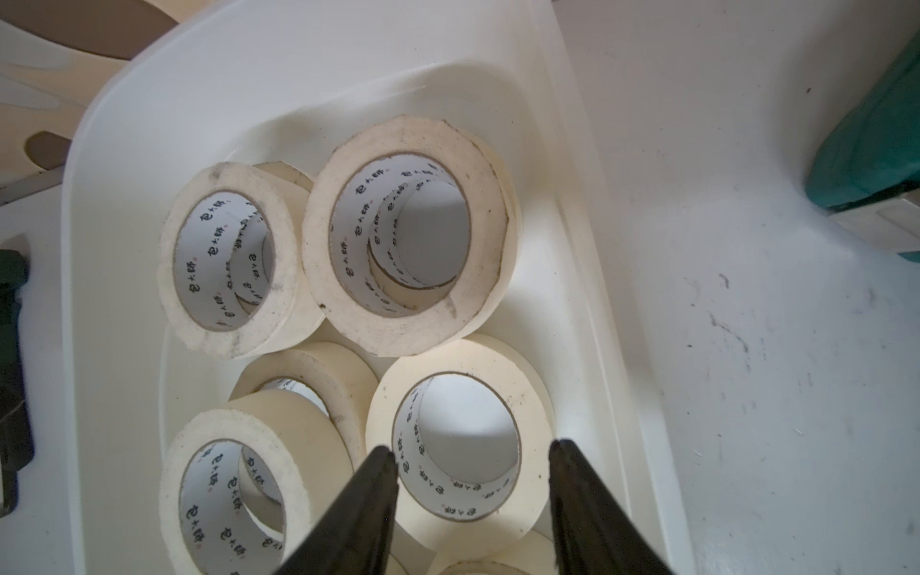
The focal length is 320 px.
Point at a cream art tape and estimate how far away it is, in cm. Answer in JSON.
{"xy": [413, 214], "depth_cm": 23.8}
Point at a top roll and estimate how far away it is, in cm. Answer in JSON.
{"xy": [225, 248], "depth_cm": 23.5}
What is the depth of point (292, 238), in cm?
18.4
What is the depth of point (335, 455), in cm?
19.4
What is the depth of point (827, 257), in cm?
18.1
